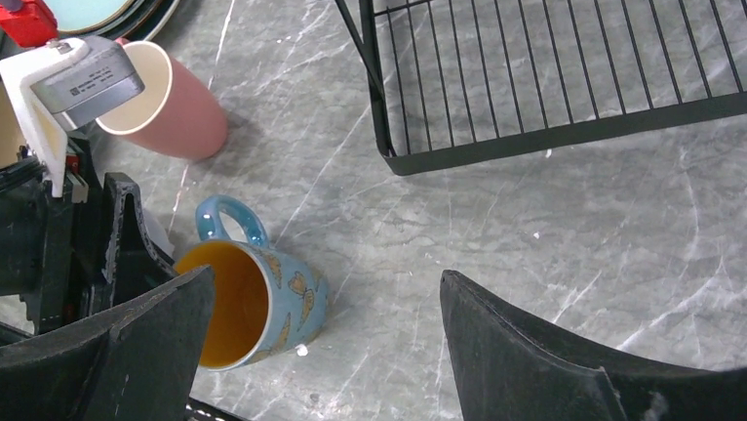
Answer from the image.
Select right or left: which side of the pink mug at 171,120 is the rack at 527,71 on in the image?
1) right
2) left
1) right
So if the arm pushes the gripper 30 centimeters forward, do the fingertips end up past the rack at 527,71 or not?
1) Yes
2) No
1) Yes
